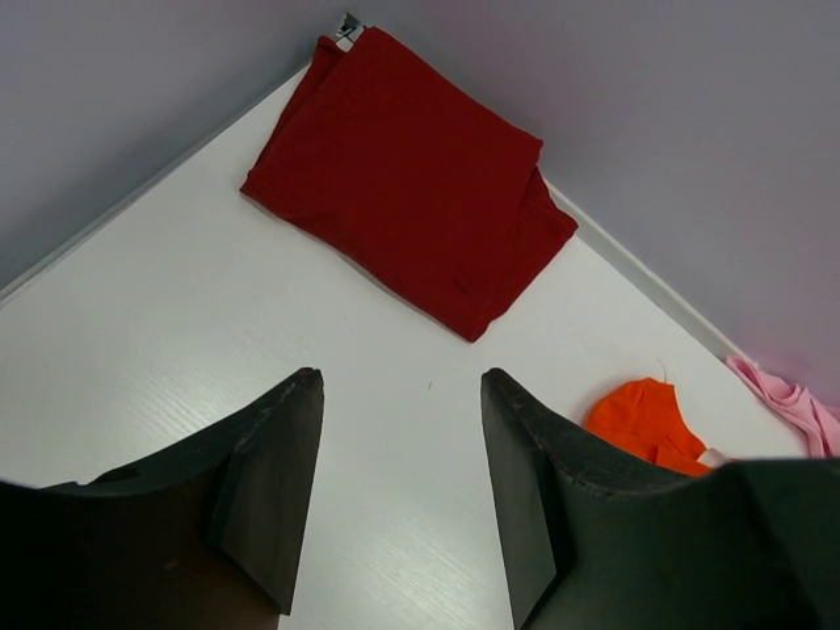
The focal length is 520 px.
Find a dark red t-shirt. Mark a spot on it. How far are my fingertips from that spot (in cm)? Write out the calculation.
Where the fingertips would meet: at (403, 378), depth ≈ 14.9 cm
Dark red t-shirt: at (407, 176), depth ≈ 47.2 cm
Forward = object depth - fingertip depth = 47.2 - 14.9 = 32.3 cm
Right of the fingertips ≈ -0.9 cm
Down from the fingertips ≈ -15.0 cm
Total distance = sqrt(forward^2 + right^2 + down^2) = sqrt(32.3^2 + (-0.9)^2 + (-15.0)^2) = 35.6 cm
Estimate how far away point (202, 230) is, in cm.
41.7
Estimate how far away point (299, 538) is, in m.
0.127
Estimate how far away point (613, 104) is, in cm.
45.4
